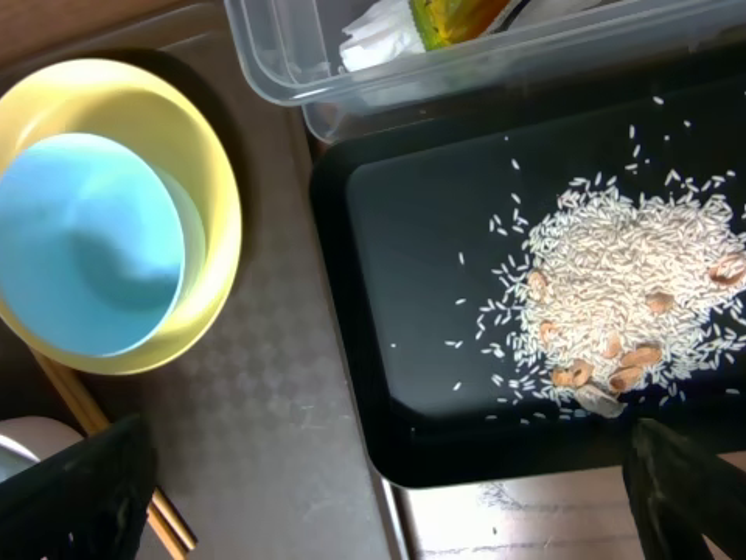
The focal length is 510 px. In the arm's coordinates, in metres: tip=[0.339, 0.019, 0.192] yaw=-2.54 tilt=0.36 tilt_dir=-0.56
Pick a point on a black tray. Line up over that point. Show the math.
Black tray: pixel (414, 184)
Spot straight below the gripper: (437, 305)
Error right in the image: about -0.014 m
Error up in the image: about 0.068 m
Image right, in the arm's axes = (cos(yaw), sin(yaw)) = (cos(-2.54), sin(-2.54)) = (-0.824, -0.566)
Image up, in the arm's axes = (-sin(yaw), cos(yaw)) = (0.566, -0.824)
Move = error right * image right + error up * image up = -0.014 * (-0.824, -0.566) + 0.068 * (0.566, -0.824) = (0.050, -0.048) m
New position = tip + move = (0.339, 0.019) + (0.050, -0.048) = (0.389, -0.029) m
Distance to move = sqrt(0.050^2 + (-0.048)^2) = 0.069 m
Lined up before the move (within 0.02 m)? 0.069 >= 0.02, so no
